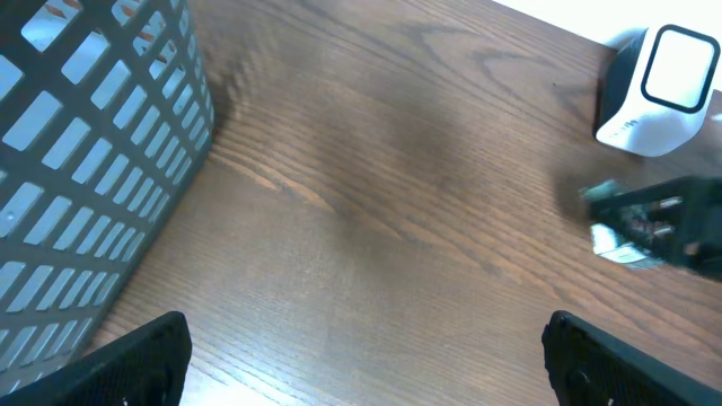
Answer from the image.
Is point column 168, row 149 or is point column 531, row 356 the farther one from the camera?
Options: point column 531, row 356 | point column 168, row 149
point column 531, row 356
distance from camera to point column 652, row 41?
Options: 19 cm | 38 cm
38 cm
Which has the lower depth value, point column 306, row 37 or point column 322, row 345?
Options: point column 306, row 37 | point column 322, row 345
point column 322, row 345
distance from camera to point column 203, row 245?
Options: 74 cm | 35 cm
35 cm
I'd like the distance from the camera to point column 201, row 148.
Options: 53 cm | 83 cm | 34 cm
34 cm
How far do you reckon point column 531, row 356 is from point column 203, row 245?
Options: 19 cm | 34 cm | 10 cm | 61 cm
34 cm
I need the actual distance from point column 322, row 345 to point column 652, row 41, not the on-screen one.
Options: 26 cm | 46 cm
46 cm
